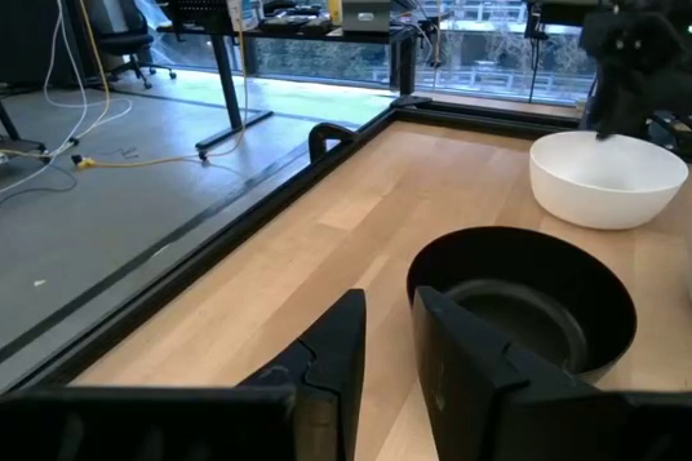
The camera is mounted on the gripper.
gap between jaw tips and the black bowl near (523, 291)? Tell me briefly.
Estimated at 298 mm.
